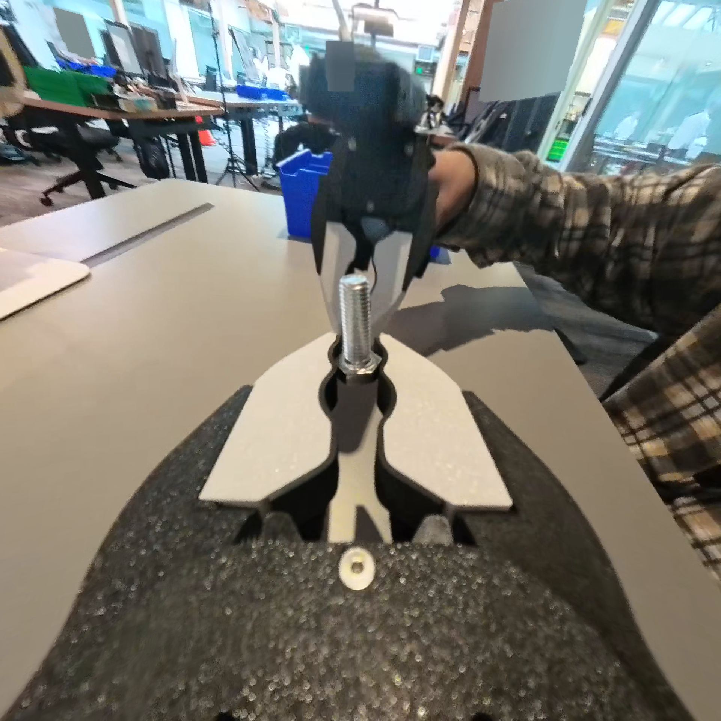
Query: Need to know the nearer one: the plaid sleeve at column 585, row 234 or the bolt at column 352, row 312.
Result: bolt
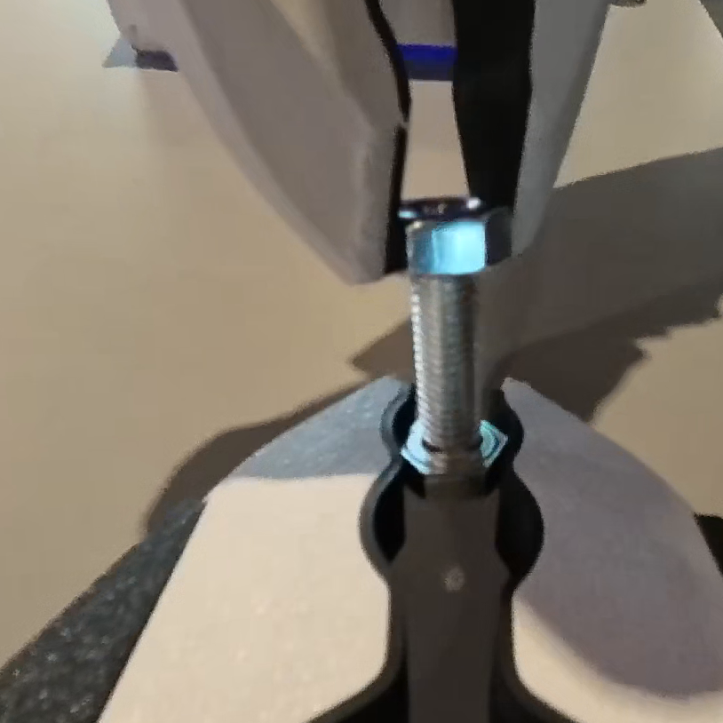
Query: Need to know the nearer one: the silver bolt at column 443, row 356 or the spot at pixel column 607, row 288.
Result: silver bolt at column 443, row 356
